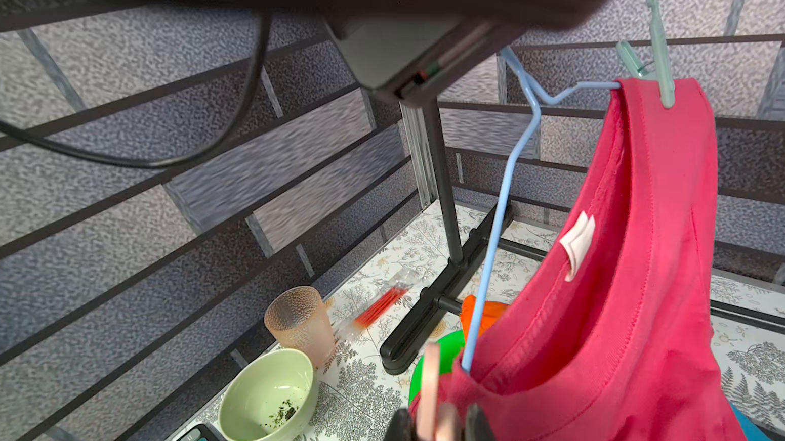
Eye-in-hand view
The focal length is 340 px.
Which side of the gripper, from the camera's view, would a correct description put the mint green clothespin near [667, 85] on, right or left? right
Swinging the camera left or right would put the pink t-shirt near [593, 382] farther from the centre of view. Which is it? left
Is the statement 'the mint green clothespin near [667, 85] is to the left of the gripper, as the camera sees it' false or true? false
